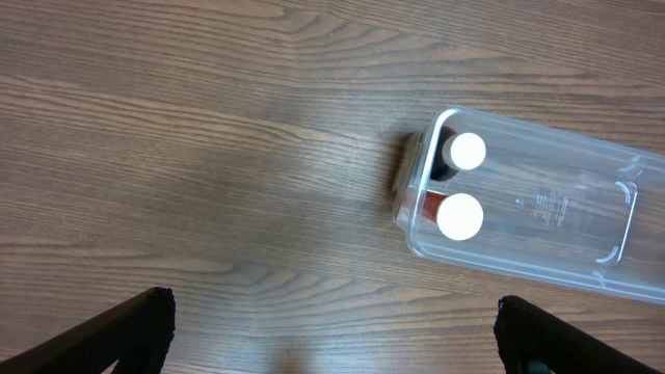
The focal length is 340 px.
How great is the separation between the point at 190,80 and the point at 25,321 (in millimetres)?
309

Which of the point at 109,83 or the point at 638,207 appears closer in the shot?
the point at 109,83

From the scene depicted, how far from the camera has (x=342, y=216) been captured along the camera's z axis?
0.38 metres

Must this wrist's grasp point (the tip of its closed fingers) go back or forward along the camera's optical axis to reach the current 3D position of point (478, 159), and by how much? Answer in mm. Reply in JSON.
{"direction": "forward", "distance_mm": 174}

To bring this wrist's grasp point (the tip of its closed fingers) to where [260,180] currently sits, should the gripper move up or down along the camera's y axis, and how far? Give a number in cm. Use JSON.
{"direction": "up", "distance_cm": 4.2}

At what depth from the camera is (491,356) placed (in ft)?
1.34

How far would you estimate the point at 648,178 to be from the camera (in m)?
0.41

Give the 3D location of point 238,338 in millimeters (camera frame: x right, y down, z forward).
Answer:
(-107, 168, 376)

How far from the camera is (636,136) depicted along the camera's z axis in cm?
40.9

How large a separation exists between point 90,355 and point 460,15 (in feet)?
1.42

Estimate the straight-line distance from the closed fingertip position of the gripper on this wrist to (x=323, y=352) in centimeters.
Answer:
33.1

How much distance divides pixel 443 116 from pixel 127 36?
0.33 meters

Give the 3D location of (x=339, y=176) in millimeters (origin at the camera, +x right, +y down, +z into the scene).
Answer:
(6, -13, 376)

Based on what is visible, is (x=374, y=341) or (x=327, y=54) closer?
(x=327, y=54)

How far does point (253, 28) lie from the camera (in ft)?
1.17

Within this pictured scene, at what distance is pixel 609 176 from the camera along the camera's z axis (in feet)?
1.34

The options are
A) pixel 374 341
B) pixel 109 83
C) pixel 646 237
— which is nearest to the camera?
pixel 109 83

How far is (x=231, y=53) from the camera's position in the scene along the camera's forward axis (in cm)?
35.7

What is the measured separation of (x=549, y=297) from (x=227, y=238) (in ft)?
1.28

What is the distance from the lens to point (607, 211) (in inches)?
16.18

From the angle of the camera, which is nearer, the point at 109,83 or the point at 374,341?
the point at 109,83

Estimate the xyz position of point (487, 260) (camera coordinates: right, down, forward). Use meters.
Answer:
(0.146, 0.069, 0.319)

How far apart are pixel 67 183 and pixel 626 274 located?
66.0cm

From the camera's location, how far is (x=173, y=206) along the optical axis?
361 mm

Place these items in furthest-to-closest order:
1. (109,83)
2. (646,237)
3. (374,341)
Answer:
(646,237) > (374,341) > (109,83)

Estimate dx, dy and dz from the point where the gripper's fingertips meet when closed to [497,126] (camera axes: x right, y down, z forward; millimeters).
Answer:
(154, -92, 220)

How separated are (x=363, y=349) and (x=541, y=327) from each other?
0.35m
